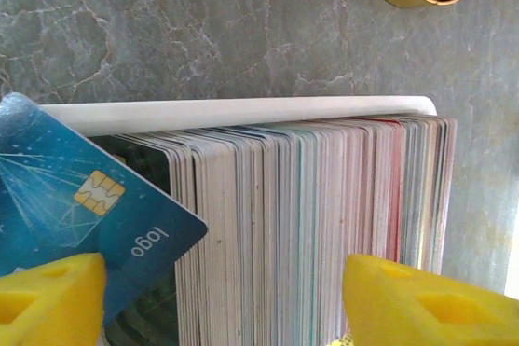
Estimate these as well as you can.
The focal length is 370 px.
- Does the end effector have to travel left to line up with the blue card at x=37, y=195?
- yep
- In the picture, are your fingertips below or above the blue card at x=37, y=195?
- below
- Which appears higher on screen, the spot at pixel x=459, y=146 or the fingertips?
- the spot at pixel x=459, y=146
